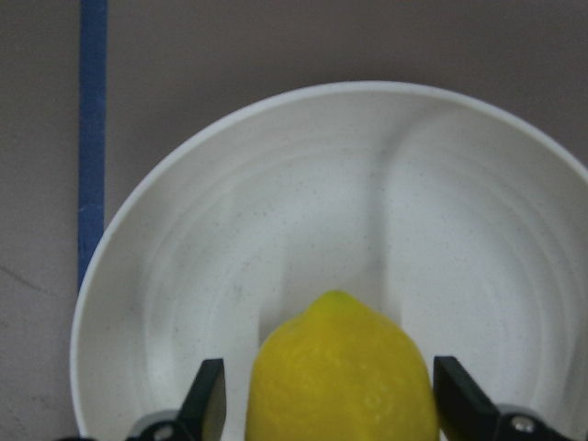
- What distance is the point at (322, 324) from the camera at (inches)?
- It's 4.9 inches away.
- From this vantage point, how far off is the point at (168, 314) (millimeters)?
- Roughly 164 millimeters from the viewpoint.
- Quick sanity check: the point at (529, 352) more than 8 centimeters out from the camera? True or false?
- true
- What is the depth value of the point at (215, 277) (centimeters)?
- Roughly 16.3 centimeters from the viewpoint.
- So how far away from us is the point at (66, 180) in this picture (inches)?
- 6.4 inches from the camera.
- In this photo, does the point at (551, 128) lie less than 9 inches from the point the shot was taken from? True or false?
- true
